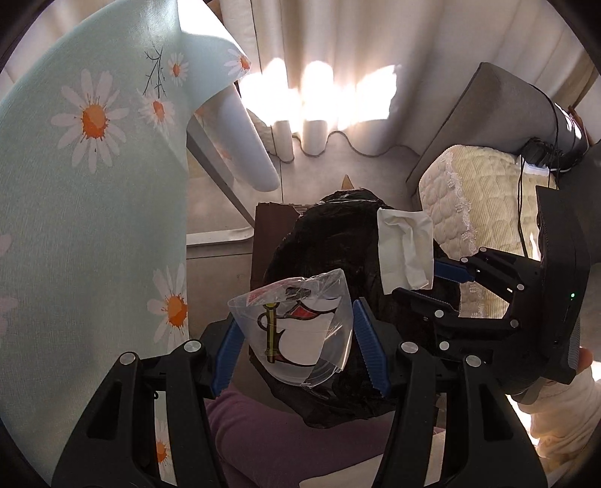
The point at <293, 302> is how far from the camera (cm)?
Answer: It's roughly 10cm from the lens.
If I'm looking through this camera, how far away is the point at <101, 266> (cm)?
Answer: It's 8cm away.
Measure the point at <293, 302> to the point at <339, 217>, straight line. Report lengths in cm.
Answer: Around 19cm, point to point.
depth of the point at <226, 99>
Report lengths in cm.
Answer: Maybe 25cm.
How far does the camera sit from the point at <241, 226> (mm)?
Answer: It's 772mm away.
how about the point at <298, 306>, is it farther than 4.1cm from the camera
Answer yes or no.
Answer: Yes
